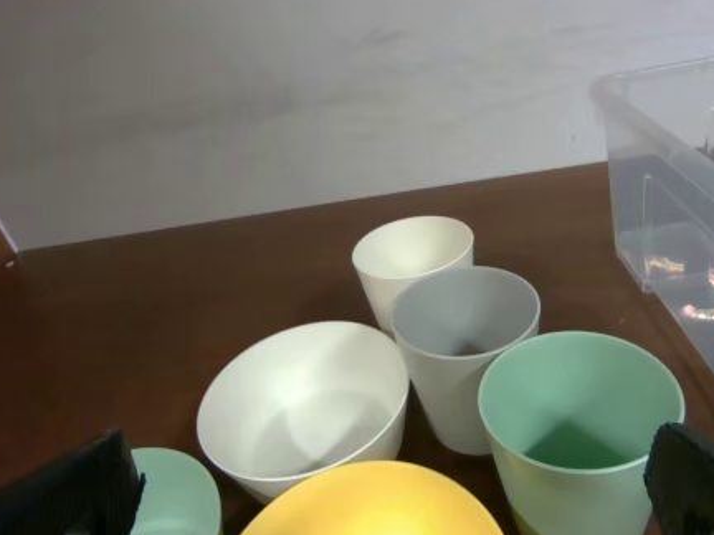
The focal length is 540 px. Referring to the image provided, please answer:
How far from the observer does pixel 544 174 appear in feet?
1.906

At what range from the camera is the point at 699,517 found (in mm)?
77

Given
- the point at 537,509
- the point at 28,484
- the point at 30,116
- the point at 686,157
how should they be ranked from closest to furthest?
the point at 28,484 → the point at 537,509 → the point at 686,157 → the point at 30,116

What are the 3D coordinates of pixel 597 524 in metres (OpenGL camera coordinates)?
(0.092, -0.098, -0.197)

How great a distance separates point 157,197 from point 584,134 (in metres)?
0.501

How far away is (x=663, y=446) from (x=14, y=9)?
0.706 meters

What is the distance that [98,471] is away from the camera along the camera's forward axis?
87 millimetres

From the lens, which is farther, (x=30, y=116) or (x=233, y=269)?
(x=30, y=116)

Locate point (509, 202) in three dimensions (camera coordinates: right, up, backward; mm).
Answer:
(158, 67, -540)

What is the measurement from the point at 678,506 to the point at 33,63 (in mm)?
709

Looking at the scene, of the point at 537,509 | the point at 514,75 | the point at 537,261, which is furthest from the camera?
the point at 514,75

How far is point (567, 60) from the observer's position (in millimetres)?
530

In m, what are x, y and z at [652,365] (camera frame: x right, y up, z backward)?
(0.123, -0.041, -0.213)

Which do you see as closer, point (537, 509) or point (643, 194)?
point (537, 509)

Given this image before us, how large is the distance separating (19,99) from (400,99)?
43.0cm

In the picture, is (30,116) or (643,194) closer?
(643,194)

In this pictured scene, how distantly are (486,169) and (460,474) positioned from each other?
0.395 meters

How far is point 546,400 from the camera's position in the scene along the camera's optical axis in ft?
0.823

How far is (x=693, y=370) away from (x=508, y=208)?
10.36 inches

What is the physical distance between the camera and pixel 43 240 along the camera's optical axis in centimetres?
72.2

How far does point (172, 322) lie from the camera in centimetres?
48.7

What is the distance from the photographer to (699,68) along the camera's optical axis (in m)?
0.366

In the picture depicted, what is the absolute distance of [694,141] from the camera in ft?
1.286
